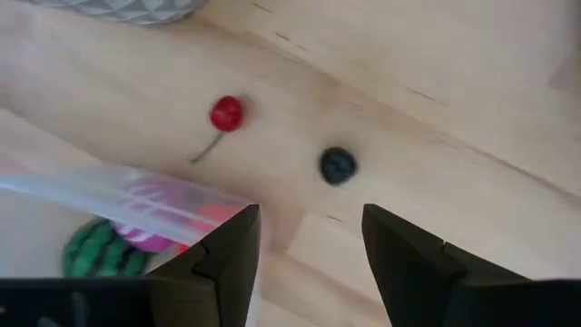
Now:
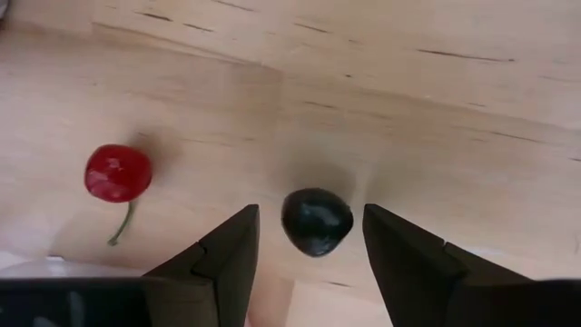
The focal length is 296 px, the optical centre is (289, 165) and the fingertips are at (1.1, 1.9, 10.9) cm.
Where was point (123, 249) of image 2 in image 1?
[195, 167]
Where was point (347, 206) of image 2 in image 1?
[354, 159]
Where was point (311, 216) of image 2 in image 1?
[334, 161]
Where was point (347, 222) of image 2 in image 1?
[354, 167]
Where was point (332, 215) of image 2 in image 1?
[346, 162]
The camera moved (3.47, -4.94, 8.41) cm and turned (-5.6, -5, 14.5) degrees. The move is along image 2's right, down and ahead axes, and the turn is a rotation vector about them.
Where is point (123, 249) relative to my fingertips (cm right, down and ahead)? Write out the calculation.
In image 1: (195, 167)
Lens distortion: small
Without the rotation = (195, 167) rotated by (5.6, 5, -14.5) degrees = (222, 158)
Parallax in x = 222 − 123 = 99 px
Pixels from centre = 222 − 289 = -67 px
Depth = (focal length × move right − pixels from centre × move ahead) ÷ parallax = (296 × 3.47 − (-67) × 8.41) ÷ 99 = (1027.12 − (-563.47)) ÷ 99 = 1590.59 ÷ 99 = 16.1 cm
Right of the camera ≈ -9.2 cm
Down from the camera ≈ 4.6 cm
Offset = (right, down, depth) − fingertips = (-9.2, 4.6, 16.1) − (1.1, 1.9, 10.9) = (-10.3, 2.7, 5.2) cm
Between the fingers? no
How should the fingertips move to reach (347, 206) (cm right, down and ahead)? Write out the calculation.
In image 1: (354, 159)
Lens distortion: small
Without the rotation = (354, 159) rotated by (5.6, 5, -14.5) degrees = (375, 110)
Parallax in y = 110 − 206 = -96 px
Pixels from centre = 110 − 165 = -55 px
Depth = (focal length × move down − pixels from centre × move ahead) ÷ parallax = (296 × (-4.94) − (-55) × 8.41) ÷ (-96) = (-1462.24 − (-462.55)) ÷ (-96) = -999.69 ÷ (-96) = 10.4 cm
Right of the camera = (x − centre x) × depth ÷ focal length = (347 − 289) × 10.4 ÷ 296 = 2.0 cm
Down from the camera = (y − centre y) × depth ÷ focal length = (206 − 165) × 10.4 ÷ 296 = 1.4 cm
Offset = (right, down, depth) − fingertips = (2.0, 1.4, 10.4) − (1.1, 1.9, 10.9) = (0.9, -0.5, -0.5) cm
Between the fingers? yes
